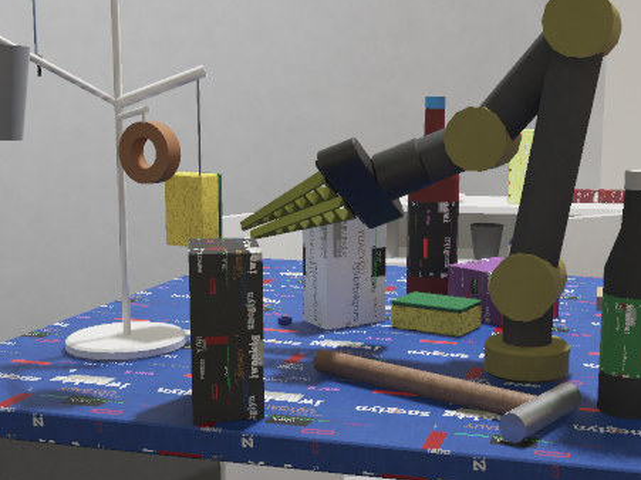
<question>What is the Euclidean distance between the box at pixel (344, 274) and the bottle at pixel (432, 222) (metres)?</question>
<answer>0.19 meters</answer>
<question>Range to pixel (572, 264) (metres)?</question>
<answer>2.01 meters</answer>
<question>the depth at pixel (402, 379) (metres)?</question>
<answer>0.89 meters</answer>
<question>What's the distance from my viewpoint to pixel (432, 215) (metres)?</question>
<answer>1.28 meters</answer>
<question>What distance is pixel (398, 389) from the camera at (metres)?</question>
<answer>0.90 meters</answer>
